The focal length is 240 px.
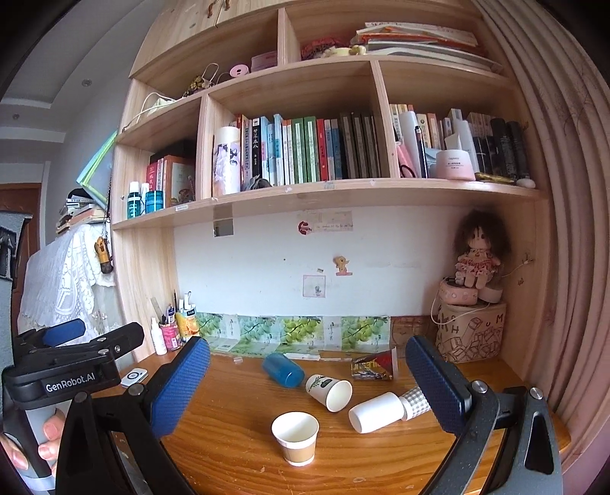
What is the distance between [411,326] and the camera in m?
0.681

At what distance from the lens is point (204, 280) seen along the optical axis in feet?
2.672

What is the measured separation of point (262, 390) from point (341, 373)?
0.210 m

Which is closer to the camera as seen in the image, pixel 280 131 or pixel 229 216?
pixel 280 131

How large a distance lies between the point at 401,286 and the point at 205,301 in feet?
2.270

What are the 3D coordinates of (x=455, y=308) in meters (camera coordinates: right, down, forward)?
(0.383, 0.102, 0.527)

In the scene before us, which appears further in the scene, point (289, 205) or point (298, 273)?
point (298, 273)

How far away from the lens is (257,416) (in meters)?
0.418

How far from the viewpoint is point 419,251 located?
646mm

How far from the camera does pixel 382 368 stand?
496 mm

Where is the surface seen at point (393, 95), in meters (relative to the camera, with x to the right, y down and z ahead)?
(0.215, -0.442, 0.446)

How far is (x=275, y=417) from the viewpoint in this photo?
16.37 inches

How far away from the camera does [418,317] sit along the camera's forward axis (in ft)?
2.210

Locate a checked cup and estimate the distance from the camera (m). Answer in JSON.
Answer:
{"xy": [416, 398], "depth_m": 0.365}

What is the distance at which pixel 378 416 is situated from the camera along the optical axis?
1.137 ft

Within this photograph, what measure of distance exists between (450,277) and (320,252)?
0.415 m

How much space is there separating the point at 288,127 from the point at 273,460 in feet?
2.363

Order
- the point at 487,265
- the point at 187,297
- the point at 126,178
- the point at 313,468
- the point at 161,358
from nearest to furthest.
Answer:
the point at 313,468, the point at 487,265, the point at 126,178, the point at 161,358, the point at 187,297
